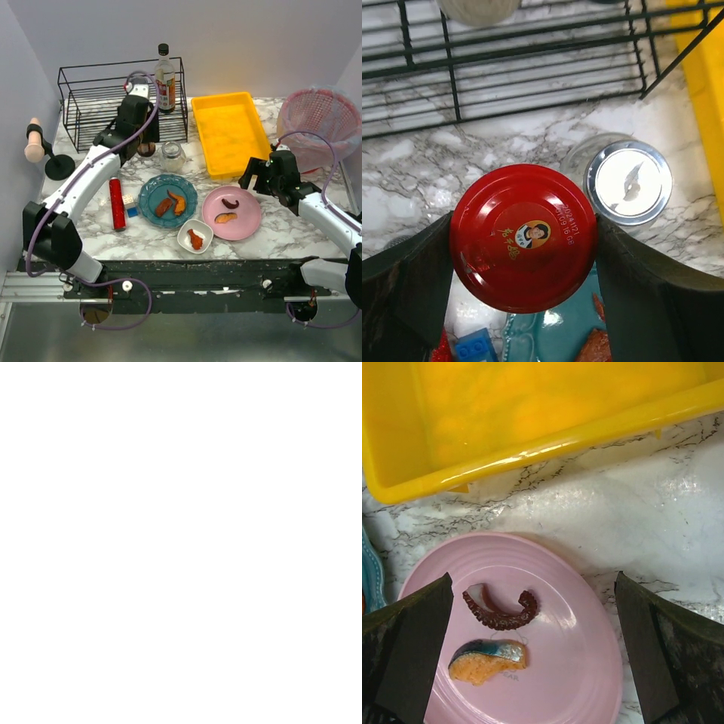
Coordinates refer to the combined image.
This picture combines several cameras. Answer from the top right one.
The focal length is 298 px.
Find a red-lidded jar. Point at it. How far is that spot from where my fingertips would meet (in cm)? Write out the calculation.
Where the fingertips would meet: at (527, 221), depth ~ 14.9 cm
Red-lidded jar: at (517, 218), depth ~ 12.5 cm
Forward = object depth - fingertip depth = 12.5 - 14.9 = -2.4 cm
Right of the fingertips ~ -0.4 cm
Down from the fingertips ~ -0.4 cm
Distance = sqrt(forward**2 + right**2 + down**2) = sqrt((-2.4)**2 + (-0.4)**2 + (-0.4)**2) = 2.5 cm
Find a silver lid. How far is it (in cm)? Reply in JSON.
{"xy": [629, 183], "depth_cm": 23.7}
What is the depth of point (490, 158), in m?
0.34
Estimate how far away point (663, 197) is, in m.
0.24
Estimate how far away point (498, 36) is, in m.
0.18
